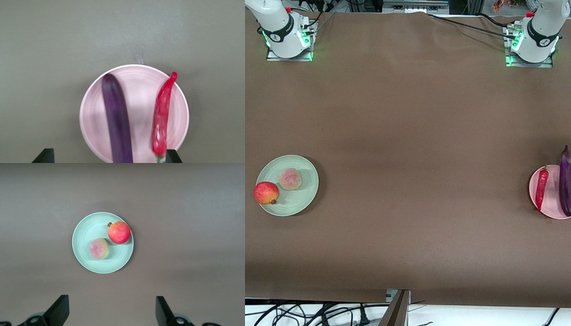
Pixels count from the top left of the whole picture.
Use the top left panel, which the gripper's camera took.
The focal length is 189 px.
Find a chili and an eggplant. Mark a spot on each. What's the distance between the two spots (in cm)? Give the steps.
Chili: pixel (162, 116), depth ≈ 33.6 cm
Eggplant: pixel (118, 128), depth ≈ 32.6 cm
Difference in the image plane ≈ 7.9 cm
Depth difference = 33.6 - 32.6 = 1.0 cm
Total distance = √(difference in the image plane² + depth difference²) = √(7.9² + 1.0²) = 8.0 cm
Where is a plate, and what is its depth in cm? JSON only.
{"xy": [140, 99], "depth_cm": 35.3}
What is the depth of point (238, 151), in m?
0.367
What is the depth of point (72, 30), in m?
0.347
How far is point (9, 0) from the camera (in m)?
0.345
